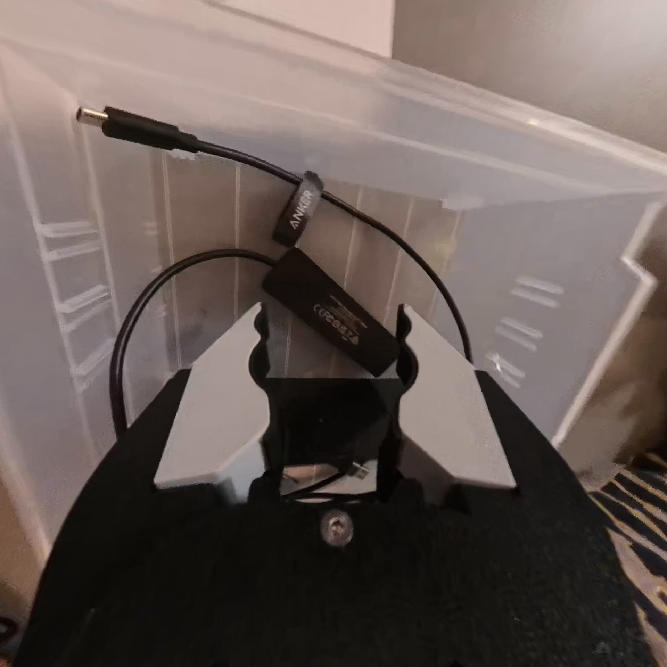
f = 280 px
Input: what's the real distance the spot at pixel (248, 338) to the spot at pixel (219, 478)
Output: 2.1in
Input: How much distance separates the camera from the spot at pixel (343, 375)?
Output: 8.5in
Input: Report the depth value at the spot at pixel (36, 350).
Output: 3.2in
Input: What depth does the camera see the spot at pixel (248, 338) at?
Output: 4.1in
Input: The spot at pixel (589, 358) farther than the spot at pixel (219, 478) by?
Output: 2.4in
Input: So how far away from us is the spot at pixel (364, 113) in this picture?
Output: 3.1in
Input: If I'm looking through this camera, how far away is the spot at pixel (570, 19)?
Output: 6.1in
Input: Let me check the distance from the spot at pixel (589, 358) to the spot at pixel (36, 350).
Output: 8.0in
